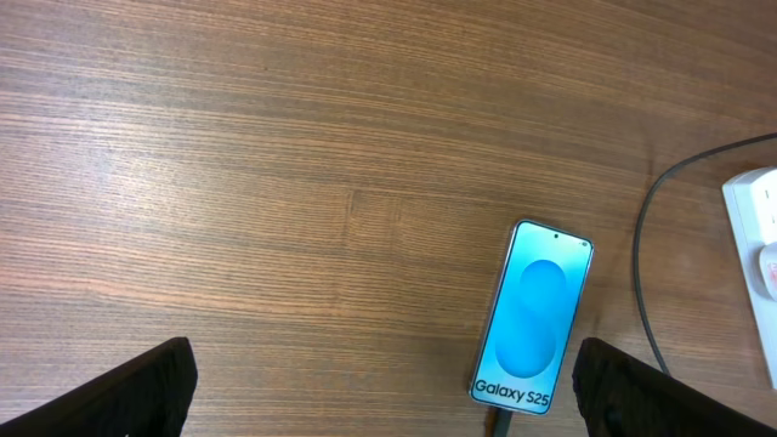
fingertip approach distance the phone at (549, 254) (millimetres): 198
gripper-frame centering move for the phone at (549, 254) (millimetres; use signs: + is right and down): (127, 90)
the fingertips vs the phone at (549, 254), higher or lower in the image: lower
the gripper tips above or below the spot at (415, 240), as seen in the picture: below
